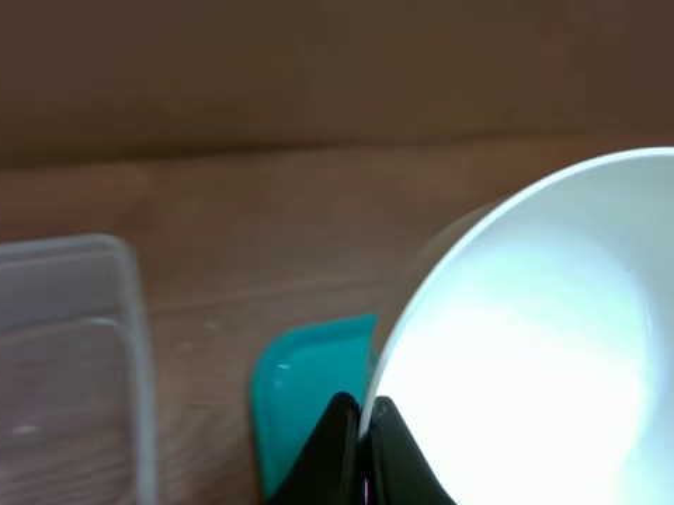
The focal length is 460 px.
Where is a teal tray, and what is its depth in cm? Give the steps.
Location: (309, 366)
Edges: (256, 435), (370, 315)
Size in the image = sqrt((370 - 256)**2 + (435 - 315)**2) = 166 px
True size ~ 13.7 cm
Depth = focal length * true size / size in the image = 460 * 13.7 / 166 = 38.0 cm
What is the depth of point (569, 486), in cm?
13.2
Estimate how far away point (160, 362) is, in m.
0.365
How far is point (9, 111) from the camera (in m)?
0.365
